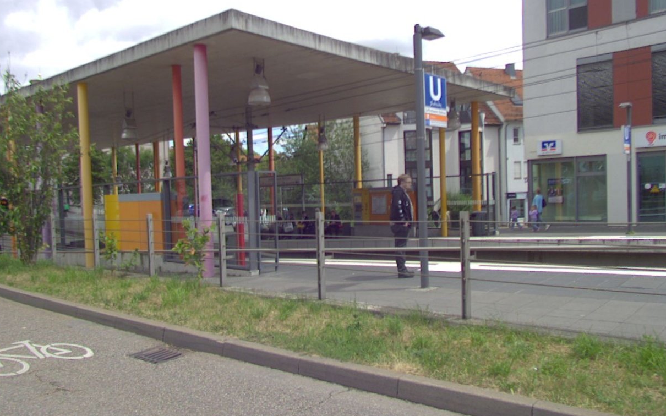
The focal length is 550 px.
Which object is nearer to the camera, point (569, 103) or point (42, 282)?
point (42, 282)

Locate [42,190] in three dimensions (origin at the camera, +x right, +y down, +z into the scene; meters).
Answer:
(-5.98, -0.35, 10.86)

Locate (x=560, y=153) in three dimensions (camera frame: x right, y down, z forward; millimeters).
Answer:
(9557, -2232, 23989)

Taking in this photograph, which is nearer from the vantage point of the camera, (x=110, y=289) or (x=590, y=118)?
(x=110, y=289)

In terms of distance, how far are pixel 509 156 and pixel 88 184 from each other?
36357mm

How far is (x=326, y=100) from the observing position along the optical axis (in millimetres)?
19910

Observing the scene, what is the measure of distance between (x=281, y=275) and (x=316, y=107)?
11.4 metres

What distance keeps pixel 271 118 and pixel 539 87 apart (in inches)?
460

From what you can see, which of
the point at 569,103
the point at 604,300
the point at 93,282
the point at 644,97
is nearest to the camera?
the point at 604,300

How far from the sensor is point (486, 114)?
4538 centimetres

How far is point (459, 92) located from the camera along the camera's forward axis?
1928cm

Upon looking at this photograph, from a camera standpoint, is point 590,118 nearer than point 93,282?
No

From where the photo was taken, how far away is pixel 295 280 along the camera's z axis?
10.6 meters

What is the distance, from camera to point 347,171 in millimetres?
42329

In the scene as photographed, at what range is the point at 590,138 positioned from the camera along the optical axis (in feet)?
76.2

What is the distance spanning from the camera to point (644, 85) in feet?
72.0

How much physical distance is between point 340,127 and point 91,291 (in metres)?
35.9

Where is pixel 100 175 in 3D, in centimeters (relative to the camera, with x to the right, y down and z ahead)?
(-2781, -378, 6377)

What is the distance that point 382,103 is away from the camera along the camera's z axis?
835 inches

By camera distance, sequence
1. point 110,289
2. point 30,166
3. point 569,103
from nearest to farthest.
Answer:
point 110,289 → point 30,166 → point 569,103

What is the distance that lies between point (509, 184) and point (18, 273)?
40.3 metres

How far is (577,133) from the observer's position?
926 inches

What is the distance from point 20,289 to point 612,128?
2180 cm
